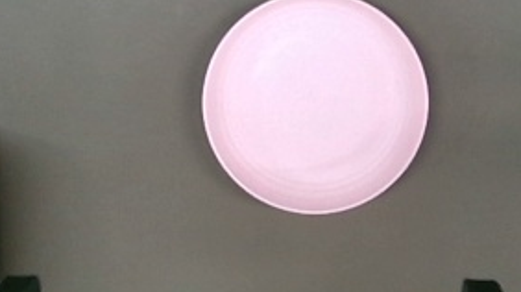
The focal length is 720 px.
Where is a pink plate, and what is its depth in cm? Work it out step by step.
Position in the image: (316, 95)
Opposite edges: (204, 102), (427, 102)
Size in pixels = 427 - 204 = 223 px
Physical size ≈ 19.8 cm
Distance from the camera = focal length · physical size / size in pixels = 720 · 19.8 / 223 = 63.9 cm
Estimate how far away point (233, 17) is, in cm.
65.2
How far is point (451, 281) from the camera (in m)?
0.680
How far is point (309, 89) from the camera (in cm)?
65.4
